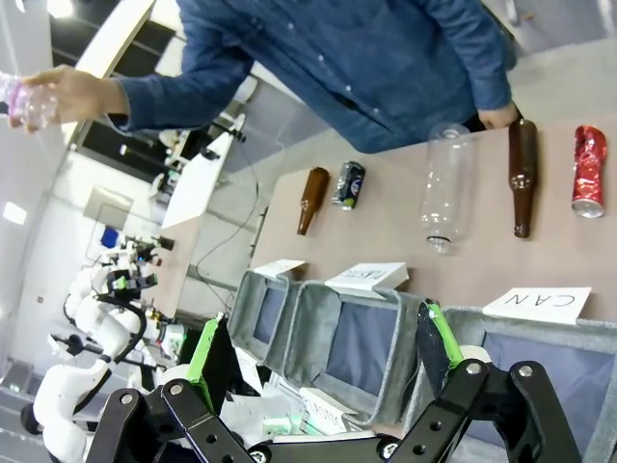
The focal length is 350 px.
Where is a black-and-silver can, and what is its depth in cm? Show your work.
Position in the image: (349, 184)
Endpoints: (342, 208), (355, 162)
Size in pixels = √((355 - 342)² + (208 - 162)²) = 48 px
Physical size ≈ 11.5 cm
Depth = focal length · physical size / size in pixels = 350 · 11.5 / 48 = 83.9 cm
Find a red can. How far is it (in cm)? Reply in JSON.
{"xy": [587, 170], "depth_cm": 37.0}
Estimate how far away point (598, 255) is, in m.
0.366
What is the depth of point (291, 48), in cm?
60.6
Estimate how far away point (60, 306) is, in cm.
439.0
